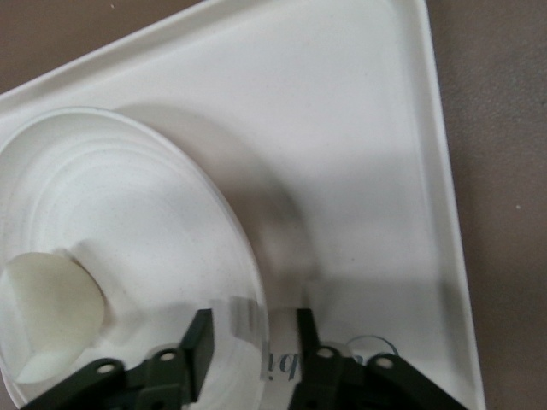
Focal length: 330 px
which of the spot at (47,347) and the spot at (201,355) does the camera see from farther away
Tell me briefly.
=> Probably the spot at (47,347).
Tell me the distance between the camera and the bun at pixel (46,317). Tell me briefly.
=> About 16.2 centimeters from the camera.
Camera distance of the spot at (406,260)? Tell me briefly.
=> 13.7 centimeters or so.
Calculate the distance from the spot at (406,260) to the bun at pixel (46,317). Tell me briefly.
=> approx 17.3 centimeters
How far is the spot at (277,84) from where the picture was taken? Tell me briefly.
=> Close to 14.4 centimeters.
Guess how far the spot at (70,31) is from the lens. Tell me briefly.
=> About 18.3 centimeters from the camera.
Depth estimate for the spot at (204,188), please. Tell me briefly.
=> Depth: 16.0 centimeters.
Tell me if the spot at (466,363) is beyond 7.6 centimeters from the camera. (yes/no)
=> yes
